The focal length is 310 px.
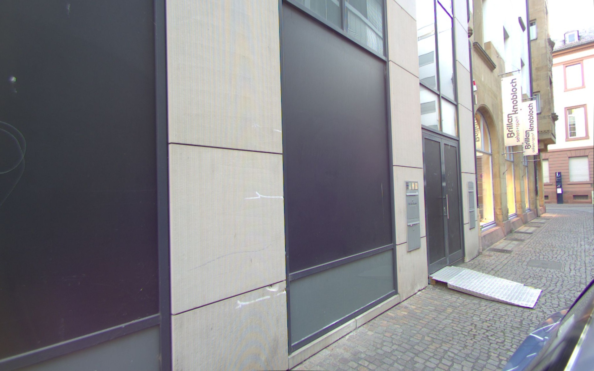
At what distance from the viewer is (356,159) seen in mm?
3449

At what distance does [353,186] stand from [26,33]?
9.13 feet

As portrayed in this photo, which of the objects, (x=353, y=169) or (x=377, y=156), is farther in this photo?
(x=377, y=156)

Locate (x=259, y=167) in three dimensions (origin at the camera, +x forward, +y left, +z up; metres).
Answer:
(2.41, 0.26, 0.11)

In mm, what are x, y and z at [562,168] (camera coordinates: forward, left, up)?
(27950, -24499, 1213)

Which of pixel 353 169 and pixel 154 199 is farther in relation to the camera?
pixel 353 169

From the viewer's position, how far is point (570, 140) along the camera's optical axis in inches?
1087

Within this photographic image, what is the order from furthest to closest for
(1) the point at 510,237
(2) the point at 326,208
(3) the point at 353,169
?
(1) the point at 510,237 > (3) the point at 353,169 > (2) the point at 326,208

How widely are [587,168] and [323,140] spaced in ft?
115

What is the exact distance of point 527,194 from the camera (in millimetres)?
15315

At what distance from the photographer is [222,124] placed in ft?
7.13

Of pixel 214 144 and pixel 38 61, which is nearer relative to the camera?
pixel 38 61

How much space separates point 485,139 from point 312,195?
9374 millimetres

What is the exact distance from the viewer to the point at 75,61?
62.1 inches

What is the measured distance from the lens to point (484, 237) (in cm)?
747

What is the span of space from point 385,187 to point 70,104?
3.33 meters

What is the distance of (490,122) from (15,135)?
36.0 ft

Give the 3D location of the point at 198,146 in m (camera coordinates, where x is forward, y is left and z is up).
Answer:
(2.04, 0.63, 0.23)

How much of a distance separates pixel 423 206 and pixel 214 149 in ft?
11.7

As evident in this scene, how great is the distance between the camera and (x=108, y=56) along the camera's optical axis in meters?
1.67

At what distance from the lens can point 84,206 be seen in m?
1.58

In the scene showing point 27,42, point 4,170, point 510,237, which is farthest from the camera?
point 510,237

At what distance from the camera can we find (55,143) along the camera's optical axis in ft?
4.98
